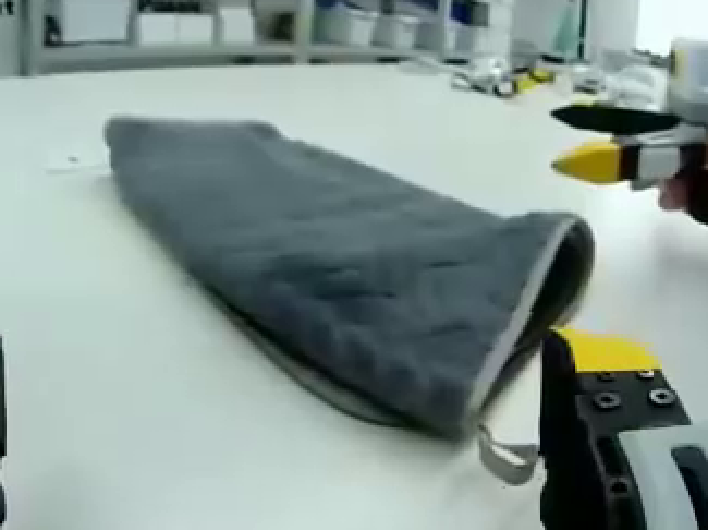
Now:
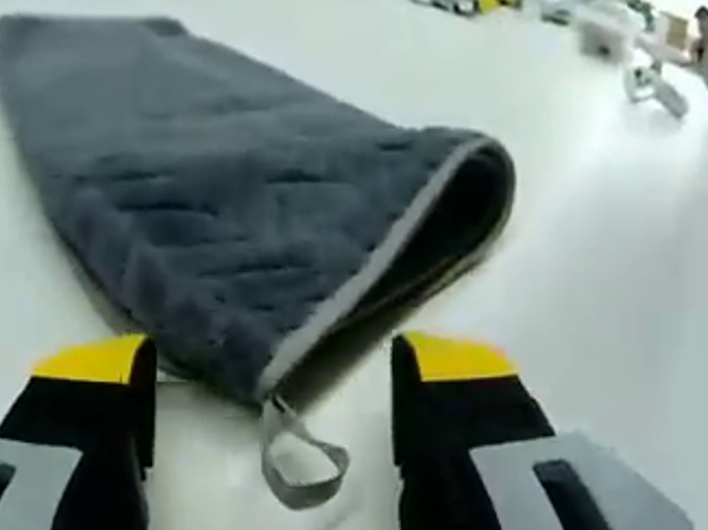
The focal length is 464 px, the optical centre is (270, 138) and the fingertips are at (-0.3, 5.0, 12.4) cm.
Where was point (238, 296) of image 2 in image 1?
[431, 354]
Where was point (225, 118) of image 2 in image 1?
[356, 217]
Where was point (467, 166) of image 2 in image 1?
[564, 241]
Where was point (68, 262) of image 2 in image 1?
[249, 343]
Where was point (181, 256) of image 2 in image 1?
[381, 330]
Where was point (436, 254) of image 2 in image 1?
[545, 311]
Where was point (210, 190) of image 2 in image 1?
[385, 279]
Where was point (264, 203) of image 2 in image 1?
[427, 285]
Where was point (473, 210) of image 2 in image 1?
[565, 274]
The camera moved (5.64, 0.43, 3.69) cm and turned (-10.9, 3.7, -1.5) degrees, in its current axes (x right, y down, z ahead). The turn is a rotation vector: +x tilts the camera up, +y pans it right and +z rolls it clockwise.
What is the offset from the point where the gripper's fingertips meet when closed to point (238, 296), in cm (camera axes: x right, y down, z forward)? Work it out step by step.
Same point in image 1: (431, 354)
Lens distortion: too large to triangulate
Estimated depth ≈ 13.2 cm
Right of the camera ≈ -0.9 cm
Down from the camera ≈ 4.7 cm
Offset = (right, down, depth) - fingertips = (-0.9, 4.7, 13.2) - (-0.3, 5.0, 12.4) = (-0.6, -0.3, 0.8) cm
Between the fingers? maybe
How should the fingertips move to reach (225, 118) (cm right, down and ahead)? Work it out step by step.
Same point in image 1: (356, 217)
Lens distortion: small
Without the rotation = (356, 217) rotated by (10.9, -3.7, 1.5) degrees = (323, 129)
Shift in x = 323 - 225 = 98 px
Pixels from centre = 323 - 270 = 53 px
Depth = (focal length · move right - pixels from centre · move ahead) / shift = (464 · 5.64 - 53 · 3.69) / 98 = (2616.96 - 195.57) / 98 = 2421.39 / 98 = 24.7 cm
Right of the camera = (x - centre x) · depth / focal length = (225 - 270) · 24.7 / 464 = -2.4 cm
Down from the camera = (y - centre y) · depth / focal length = (118 - 138) · 24.7 / 464 = -1.1 cm
Offset = (right, down, depth) - fingertips = (-2.4, -1.1, 24.7) - (-0.3, 5.0, 12.4) = (-2.1, -6.1, 12.3) cm
Between the fingers? no
